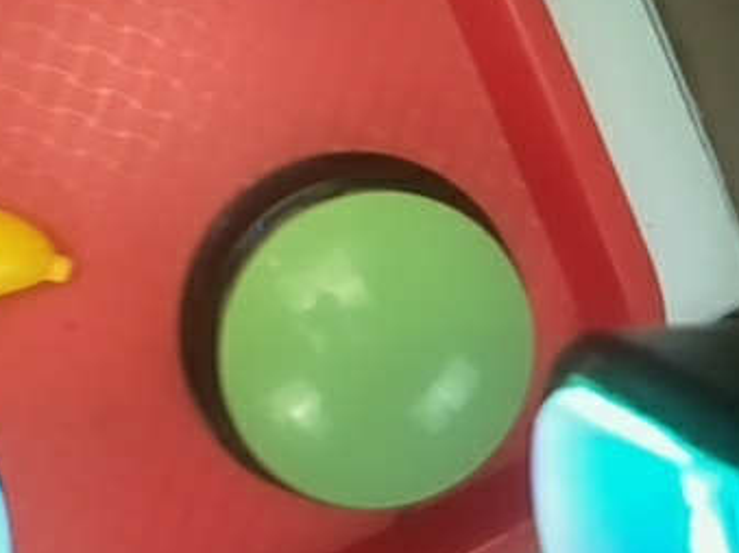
Check whether the green button measures more than 200 millimeters from side to side. Return a boolean.
Answer: False
How far is the green button from where the picture was taken?
Answer: Approximately 152 millimeters.
